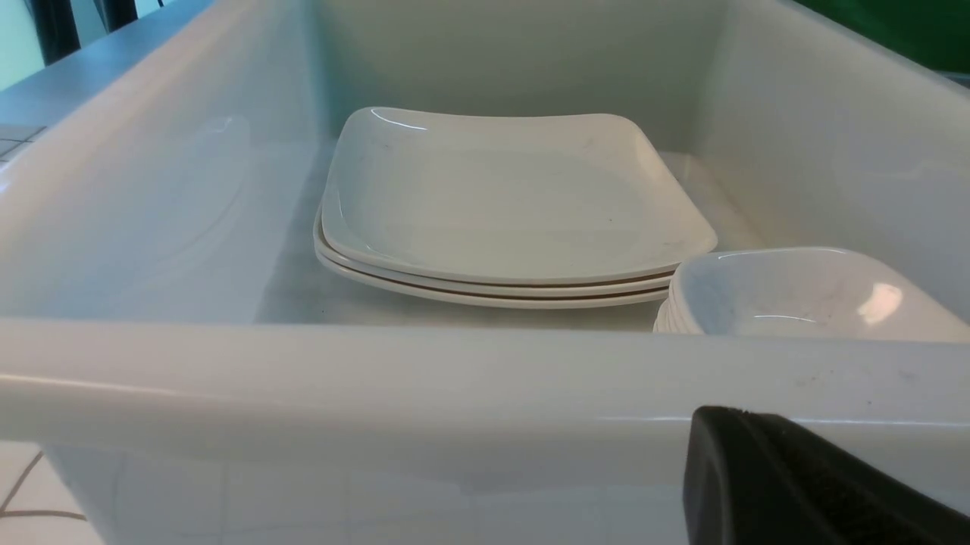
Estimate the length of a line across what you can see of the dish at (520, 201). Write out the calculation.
True size ≈ 24.9 cm
Opposite edges: (324, 193), (692, 203)
Size in the image = √((692 − 324)² + (203 − 193)²) = 368 px
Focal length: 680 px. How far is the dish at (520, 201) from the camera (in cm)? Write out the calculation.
Distance from the camera = focal length × true size / size in the image = 680 × 24.9 / 368 = 46.0 cm
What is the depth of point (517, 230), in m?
0.451
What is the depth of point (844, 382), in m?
0.141
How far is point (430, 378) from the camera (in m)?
0.139
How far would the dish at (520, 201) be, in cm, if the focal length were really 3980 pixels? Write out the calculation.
Distance from the camera = focal length × true size / size in the image = 3980 × 24.9 / 368 = 269.3 cm
